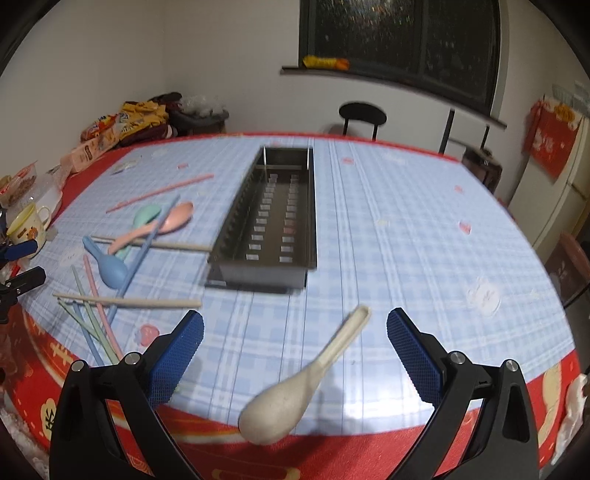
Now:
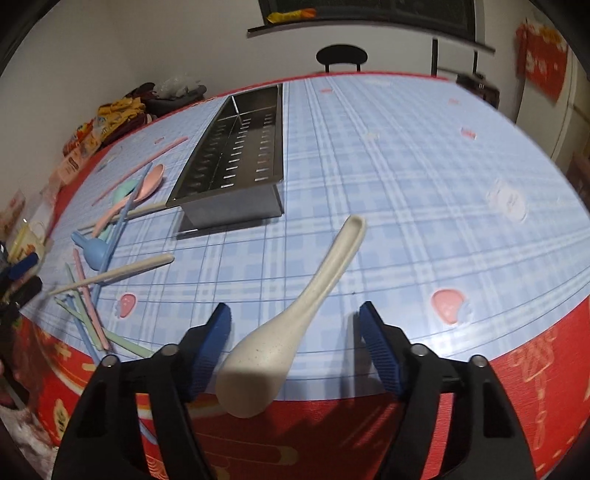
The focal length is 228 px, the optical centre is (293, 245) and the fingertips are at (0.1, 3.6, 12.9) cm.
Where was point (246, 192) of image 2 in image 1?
[281, 269]
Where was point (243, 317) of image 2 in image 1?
[267, 369]
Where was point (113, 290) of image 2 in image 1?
[133, 316]
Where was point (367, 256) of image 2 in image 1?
[366, 335]
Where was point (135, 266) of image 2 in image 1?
[162, 302]
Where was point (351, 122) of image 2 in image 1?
[367, 204]
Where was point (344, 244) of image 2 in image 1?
[352, 326]
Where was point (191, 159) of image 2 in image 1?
[226, 213]
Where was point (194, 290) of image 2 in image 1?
[222, 339]
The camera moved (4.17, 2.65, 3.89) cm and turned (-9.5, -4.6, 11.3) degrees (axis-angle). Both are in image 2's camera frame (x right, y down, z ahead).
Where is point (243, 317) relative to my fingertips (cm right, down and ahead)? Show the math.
Match in image 1: (267, 369)
Lens distortion: large, but it has little effect on this depth
With the camera's turn undone = (267, 369) rotated by (9.5, 4.6, -11.3) degrees = (306, 324)
Parallax in x = 306 - 243 = 63 px
Pixels from centre = 306 - 293 = 13 px
Depth = (focal length · move right - pixels from centre · move ahead) / parallax = (228 · 4.17 - 13 · 3.89) / 63 = (950.76 - 50.57) / 63 = 900.19 / 63 = 14.3 cm
Right of the camera ≈ -3.3 cm
Down from the camera ≈ 4.7 cm
From the fingertips = (right, down, depth) - fingertips = (-3.3, 4.7, 14.3) - (0.1, 3.6, 12.9) = (-3.4, 1.1, 1.4) cm
Between the fingers? maybe
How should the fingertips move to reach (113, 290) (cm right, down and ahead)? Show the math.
Match in image 1: (133, 316)
Lens distortion: too large to triangulate
Depth by eye ≈ 17.1 cm
Right of the camera ≈ -17.9 cm
Down from the camera ≈ 4.5 cm
From the fingertips = (right, down, depth) - fingertips = (-17.9, 4.5, 17.1) - (0.1, 3.6, 12.9) = (-18.0, 0.9, 4.2) cm
Between the fingers? no
